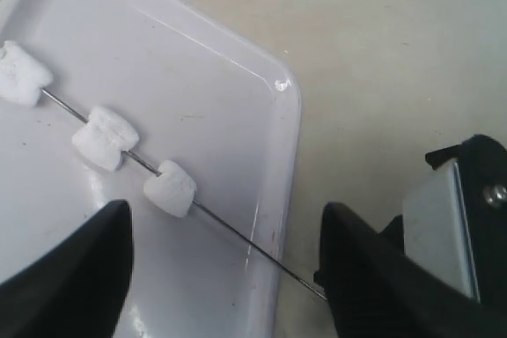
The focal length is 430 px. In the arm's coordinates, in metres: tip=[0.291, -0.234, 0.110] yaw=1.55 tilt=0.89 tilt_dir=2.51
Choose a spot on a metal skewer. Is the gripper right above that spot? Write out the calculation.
Metal skewer: pixel (246, 239)
Going straight down, the gripper lands at: (87, 245)
Offset right in the image ≈ 0.092 m
Offset up in the image ≈ 0.005 m
Image right, in the arm's axes = (cos(yaw), sin(yaw)) = (cos(1.55), sin(1.55)) = (0.021, 1.000)
Image up, in the arm's axes = (-sin(yaw), cos(yaw)) = (-1.000, 0.021)
Move = offset right × image right + offset up × image up = 0.092 × (0.021, 1.000) + 0.005 × (-1.000, 0.021) = (-0.003, 0.092) m
Goal = tip + move = (0.291, -0.234) + (-0.003, 0.092) = (0.288, -0.142) m
Length of the move = √((-0.003)² + 0.092²) = 0.092 m
Lined up (within 0.02 m)? 0.092 ≥ 0.02, so no
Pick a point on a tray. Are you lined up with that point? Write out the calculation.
Tray: pixel (282, 126)
Going straight down, the gripper lands at: (87, 245)
Offset right in the image ≈ 0.125 m
Offset up in the image ≈ 0.082 m
Image right, in the arm's axes = (cos(yaw), sin(yaw)) = (cos(1.55), sin(1.55)) = (0.021, 1.000)
Image up, in the arm's axes = (-sin(yaw), cos(yaw)) = (-1.000, 0.021)
Move = offset right × image right + offset up × image up = 0.125 × (0.021, 1.000) + 0.082 × (-1.000, 0.021) = (-0.079, 0.127) m
Goal = tip + move = (0.291, -0.234) + (-0.079, 0.127) = (0.212, -0.107) m
Length of the move = √((-0.079)² + 0.127²) = 0.150 m
Lined up (within 0.02 m)? 0.150 ≥ 0.02, so no
